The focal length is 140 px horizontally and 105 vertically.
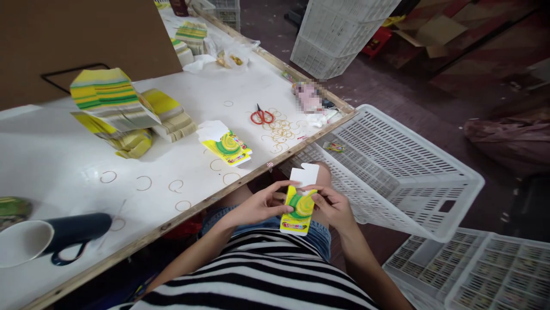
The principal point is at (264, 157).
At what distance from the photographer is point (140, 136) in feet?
1.147

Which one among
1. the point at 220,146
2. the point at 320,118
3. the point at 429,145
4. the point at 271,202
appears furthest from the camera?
the point at 429,145

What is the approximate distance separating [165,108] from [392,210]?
2.679ft

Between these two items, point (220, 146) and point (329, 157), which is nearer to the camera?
point (220, 146)

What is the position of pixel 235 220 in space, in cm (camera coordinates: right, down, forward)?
(-5.1, 14.8, 24.2)

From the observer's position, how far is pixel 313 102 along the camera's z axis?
1.752 feet

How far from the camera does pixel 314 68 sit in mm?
1451

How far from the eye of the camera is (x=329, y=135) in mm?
911

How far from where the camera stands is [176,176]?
36.9cm

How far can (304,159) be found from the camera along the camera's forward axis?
66.5 centimetres

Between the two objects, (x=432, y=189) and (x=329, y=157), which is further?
(x=432, y=189)

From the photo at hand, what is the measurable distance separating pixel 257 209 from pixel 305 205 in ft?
0.317

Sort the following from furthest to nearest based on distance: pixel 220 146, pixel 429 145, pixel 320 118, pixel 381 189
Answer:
1. pixel 381 189
2. pixel 429 145
3. pixel 320 118
4. pixel 220 146

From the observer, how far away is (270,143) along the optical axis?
43.5 centimetres

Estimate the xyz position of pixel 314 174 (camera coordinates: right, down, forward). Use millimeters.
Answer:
(106, 49, 290)

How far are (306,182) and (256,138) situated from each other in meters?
0.239

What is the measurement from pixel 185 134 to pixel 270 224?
0.417 meters

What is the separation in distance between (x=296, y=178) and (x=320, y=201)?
7.2cm

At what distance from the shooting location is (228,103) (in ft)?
1.610

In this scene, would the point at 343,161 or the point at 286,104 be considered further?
the point at 343,161

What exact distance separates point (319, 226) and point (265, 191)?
0.259 m

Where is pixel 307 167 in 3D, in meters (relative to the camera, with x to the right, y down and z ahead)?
(0.092, 0.030, 0.290)

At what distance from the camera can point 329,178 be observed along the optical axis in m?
0.480
